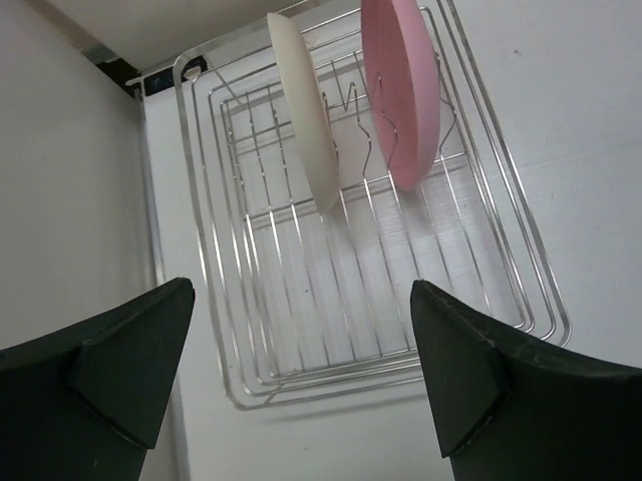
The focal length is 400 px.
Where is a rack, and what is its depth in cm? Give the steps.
Location: (308, 288)
Endpoints: (323, 22), (403, 383)
Apparent span = √((403 - 323)² + (383 - 22)²) = 370 px
True span ≈ 47.7 cm
Distance from the camera = focal length · true span / apparent span = 400 · 47.7 / 370 = 51.6 cm
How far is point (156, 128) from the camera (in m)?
0.587
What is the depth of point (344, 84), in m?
0.512
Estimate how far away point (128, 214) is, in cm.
55.4
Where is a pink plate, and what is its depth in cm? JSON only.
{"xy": [402, 75], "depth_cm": 31.5}
